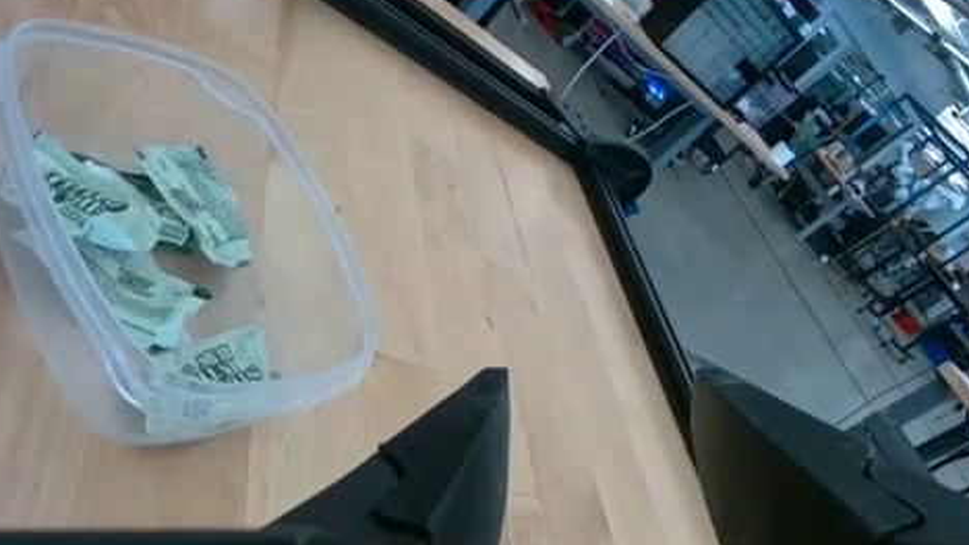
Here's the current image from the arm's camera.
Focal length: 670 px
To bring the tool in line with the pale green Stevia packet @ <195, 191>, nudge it left.
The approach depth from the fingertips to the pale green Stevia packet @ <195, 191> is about 17 cm.
